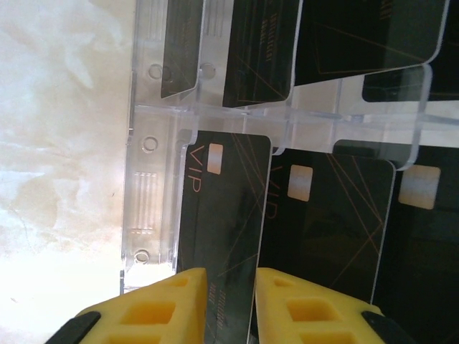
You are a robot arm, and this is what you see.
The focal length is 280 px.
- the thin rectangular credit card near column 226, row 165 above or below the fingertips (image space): above
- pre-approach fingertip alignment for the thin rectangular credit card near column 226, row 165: left by 0.1 cm and up by 3.2 cm
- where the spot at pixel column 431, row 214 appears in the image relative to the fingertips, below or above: above
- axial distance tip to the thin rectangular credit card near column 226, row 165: 2.3 cm
